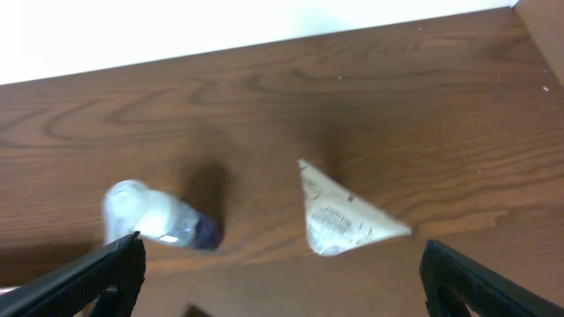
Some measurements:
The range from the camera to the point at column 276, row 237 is 36.7 cm.
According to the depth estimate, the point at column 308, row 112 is 43.3 cm from the camera.
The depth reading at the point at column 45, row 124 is 45.6 cm.
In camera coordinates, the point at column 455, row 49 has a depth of 45.9 cm.
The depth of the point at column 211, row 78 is 46.8 cm.
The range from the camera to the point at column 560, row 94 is 41.6 cm.
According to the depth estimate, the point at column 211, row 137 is 42.7 cm from the camera.
